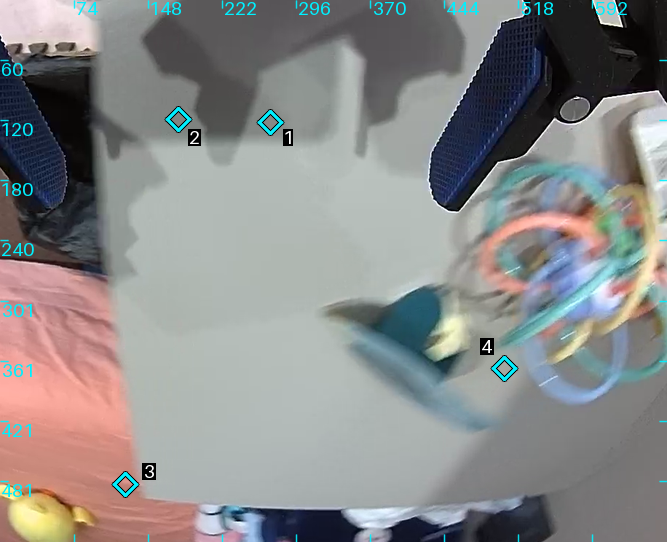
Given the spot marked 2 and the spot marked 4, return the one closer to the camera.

The spot marked 2.

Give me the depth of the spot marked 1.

~18.0 centimeters.

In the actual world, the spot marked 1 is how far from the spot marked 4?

~22.1 centimeters.

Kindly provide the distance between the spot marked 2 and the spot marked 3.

~88.7 centimeters.

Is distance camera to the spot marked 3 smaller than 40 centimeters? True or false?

False.

